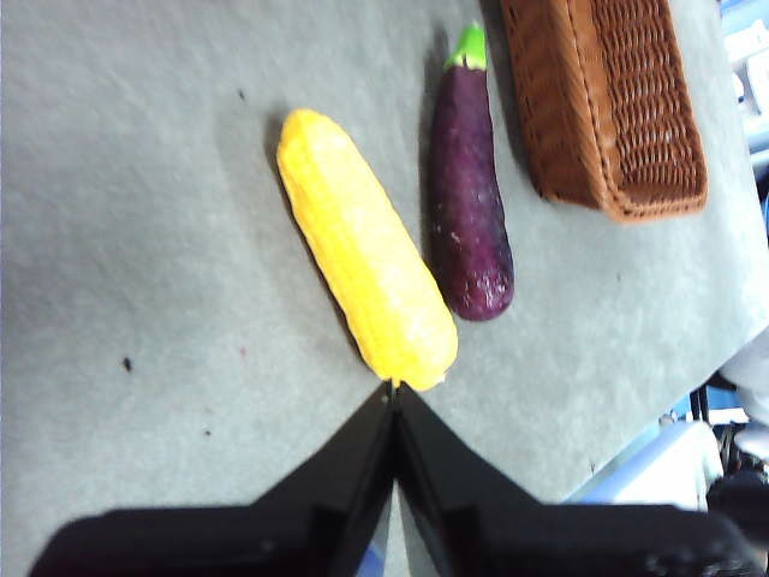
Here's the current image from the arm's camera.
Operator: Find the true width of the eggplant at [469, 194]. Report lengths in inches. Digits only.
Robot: 1.5
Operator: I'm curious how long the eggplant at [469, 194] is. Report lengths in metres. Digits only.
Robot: 0.149
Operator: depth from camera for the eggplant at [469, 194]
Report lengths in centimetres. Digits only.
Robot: 28.6
